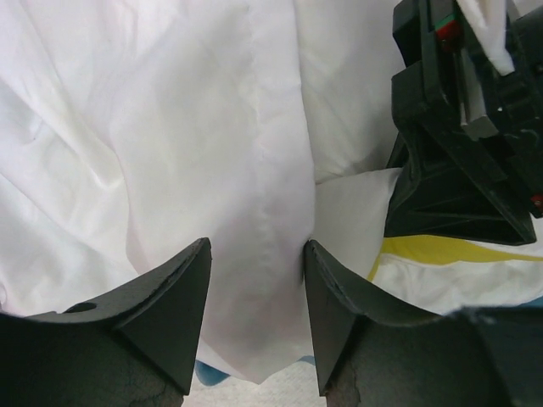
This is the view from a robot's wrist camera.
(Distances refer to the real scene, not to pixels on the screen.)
The spot at pixel (238,125) and the spot at pixel (237,166) are 0.021 m apart.
The spot at pixel (148,55) and the spot at pixel (144,248) are 0.102 m apart.
The spot at pixel (346,231) and the spot at pixel (267,128) are 0.071 m apart.
The z-distance from the camera to the spot at pixel (238,125) is 0.163 m.
The spot at pixel (237,166) sits 0.162 m from the camera.
